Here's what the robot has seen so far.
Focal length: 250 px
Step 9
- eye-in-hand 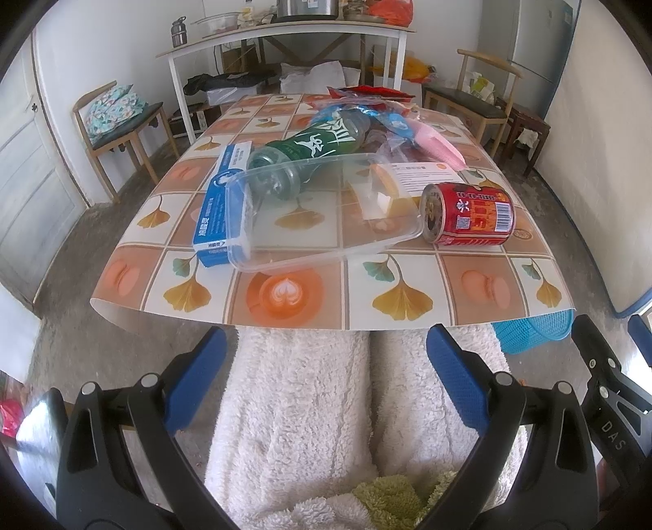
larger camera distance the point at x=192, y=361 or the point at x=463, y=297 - The point at x=463, y=297.
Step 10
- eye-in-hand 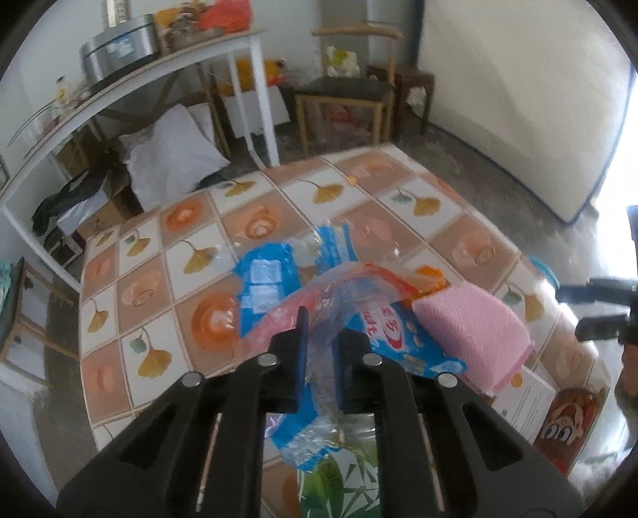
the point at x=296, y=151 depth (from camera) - 130.4 cm.
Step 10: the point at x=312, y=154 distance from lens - 129.0 cm.
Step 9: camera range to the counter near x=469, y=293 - 18.9 cm.
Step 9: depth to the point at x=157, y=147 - 142.8 cm.
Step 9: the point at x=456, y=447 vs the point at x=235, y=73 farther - The point at x=235, y=73.
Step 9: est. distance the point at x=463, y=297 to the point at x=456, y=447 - 13.8 cm.
